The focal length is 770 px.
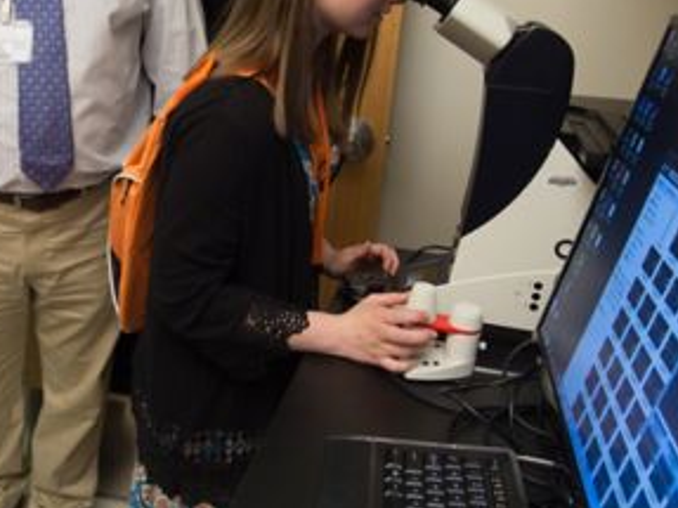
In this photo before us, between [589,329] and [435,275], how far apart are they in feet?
1.91

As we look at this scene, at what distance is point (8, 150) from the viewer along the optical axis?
1369mm

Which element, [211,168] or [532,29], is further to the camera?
[532,29]

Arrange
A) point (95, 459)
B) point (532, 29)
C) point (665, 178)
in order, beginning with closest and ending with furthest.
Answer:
point (665, 178)
point (532, 29)
point (95, 459)

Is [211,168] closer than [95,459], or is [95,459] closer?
[211,168]

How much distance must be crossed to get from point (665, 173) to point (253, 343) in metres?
0.49

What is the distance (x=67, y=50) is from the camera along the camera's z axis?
53.6 inches

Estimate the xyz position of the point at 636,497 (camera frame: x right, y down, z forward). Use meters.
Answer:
(0.20, 0.17, 0.60)

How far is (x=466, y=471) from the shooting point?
790mm

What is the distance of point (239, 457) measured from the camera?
3.63 ft

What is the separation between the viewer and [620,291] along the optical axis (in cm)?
75

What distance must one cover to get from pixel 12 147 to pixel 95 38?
0.26 metres

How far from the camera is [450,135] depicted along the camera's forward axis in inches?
83.4

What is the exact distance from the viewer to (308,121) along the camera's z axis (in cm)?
103

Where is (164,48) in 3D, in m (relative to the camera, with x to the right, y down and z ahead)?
(-0.37, -0.43, 1.52)

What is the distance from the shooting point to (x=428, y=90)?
81.6 inches

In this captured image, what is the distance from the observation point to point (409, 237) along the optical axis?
7.29 ft

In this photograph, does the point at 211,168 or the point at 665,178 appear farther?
the point at 211,168

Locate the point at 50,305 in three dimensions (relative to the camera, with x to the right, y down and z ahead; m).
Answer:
(-0.64, 0.11, 1.60)

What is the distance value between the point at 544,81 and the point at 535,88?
0.6 inches

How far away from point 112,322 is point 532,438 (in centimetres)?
104

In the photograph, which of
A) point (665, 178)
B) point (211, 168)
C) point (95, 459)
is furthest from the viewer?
point (95, 459)

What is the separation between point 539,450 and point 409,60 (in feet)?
4.47
